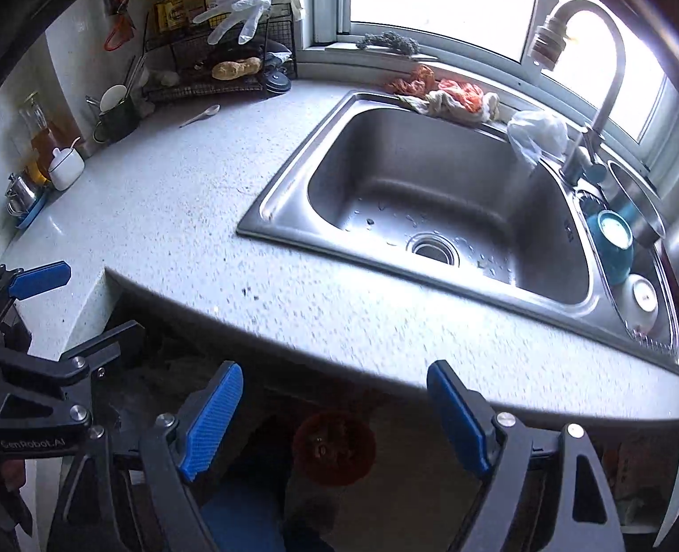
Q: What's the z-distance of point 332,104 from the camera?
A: About 0.393 metres from the camera.
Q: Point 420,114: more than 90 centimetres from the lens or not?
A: no
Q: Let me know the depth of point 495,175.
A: Looks like 0.458 metres.
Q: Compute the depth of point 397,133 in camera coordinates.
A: The camera is 0.463 metres from point 397,133.
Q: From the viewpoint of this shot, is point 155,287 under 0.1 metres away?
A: no
